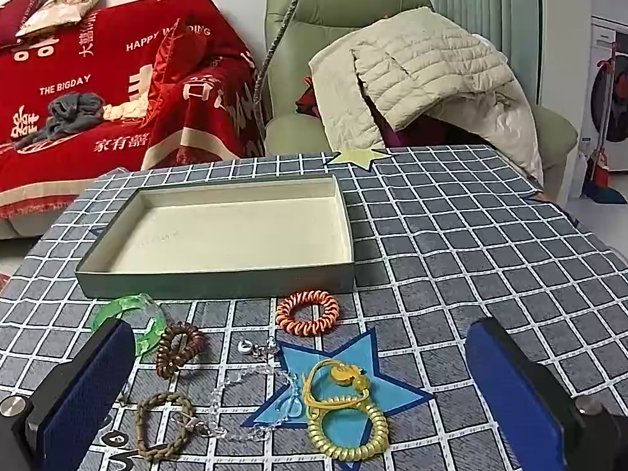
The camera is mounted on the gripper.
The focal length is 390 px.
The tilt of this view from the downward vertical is 58 degrees.
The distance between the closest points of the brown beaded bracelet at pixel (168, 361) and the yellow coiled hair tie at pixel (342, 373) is 96 mm.
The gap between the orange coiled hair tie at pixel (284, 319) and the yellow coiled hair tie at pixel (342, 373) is 41 mm.
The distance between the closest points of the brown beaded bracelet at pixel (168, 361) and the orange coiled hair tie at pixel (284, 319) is 65 mm.
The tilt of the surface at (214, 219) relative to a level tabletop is 1 degree.
